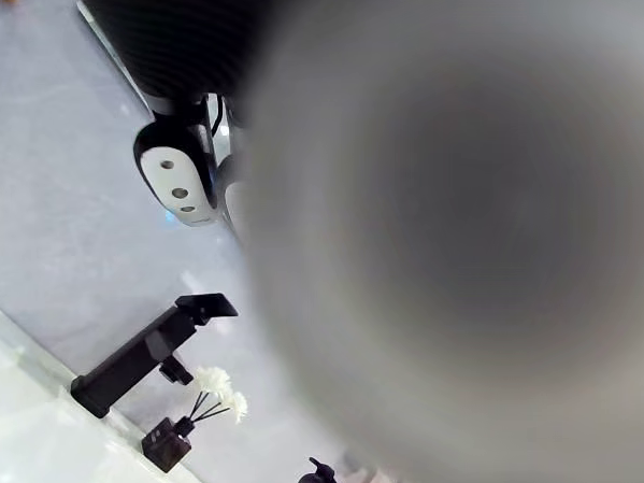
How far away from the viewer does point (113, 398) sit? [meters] 0.356
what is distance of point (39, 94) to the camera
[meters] 0.372
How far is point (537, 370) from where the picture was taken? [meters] 0.063
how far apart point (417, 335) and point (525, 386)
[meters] 0.023
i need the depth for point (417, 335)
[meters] 0.070
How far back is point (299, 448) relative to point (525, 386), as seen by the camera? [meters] 0.493
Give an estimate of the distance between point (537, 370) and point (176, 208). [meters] 0.105
